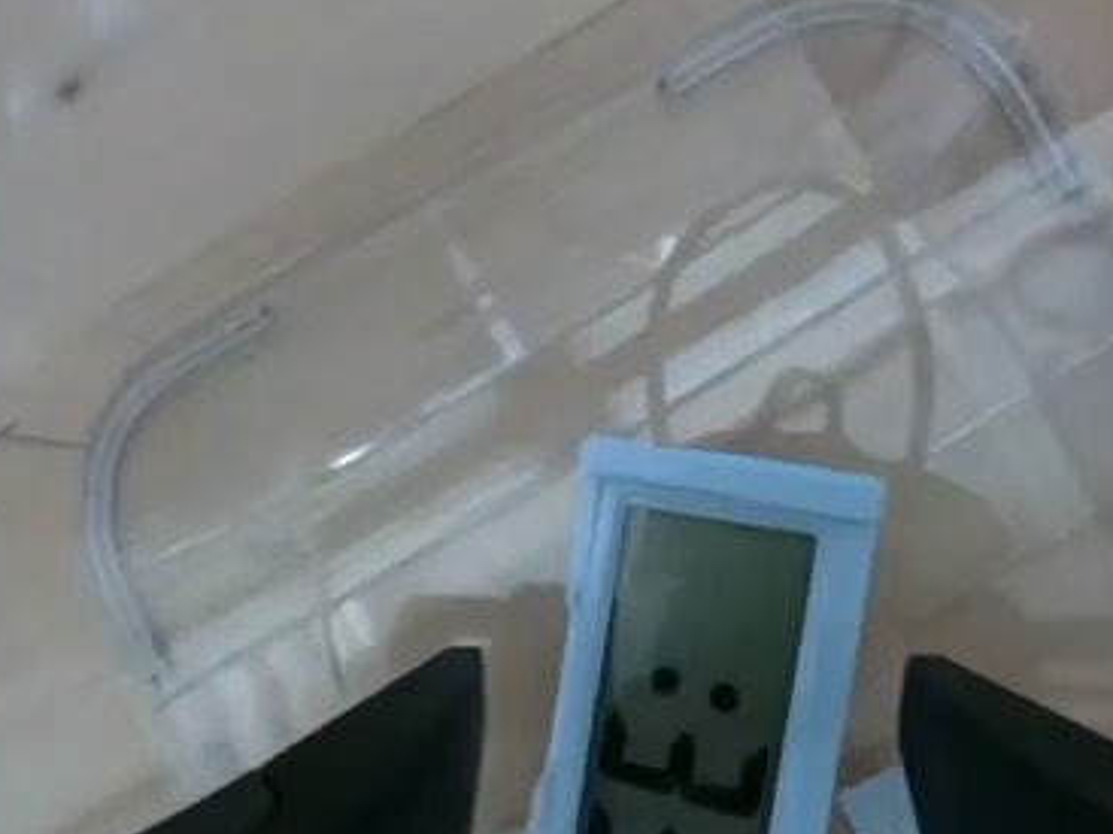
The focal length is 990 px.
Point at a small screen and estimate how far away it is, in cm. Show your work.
Position in the image: (692, 726)
Opposite edges: (556, 706), (841, 750)
Apparent span = √((841 - 556)² + (750 - 706)²) = 288 px
Real span ≈ 3.6 cm
Depth = focal length × real span / apparent span = 990 × 3.6 / 288 = 12.4 cm
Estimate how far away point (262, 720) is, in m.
0.142
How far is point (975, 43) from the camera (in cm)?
12.8
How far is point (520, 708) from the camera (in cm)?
13.6
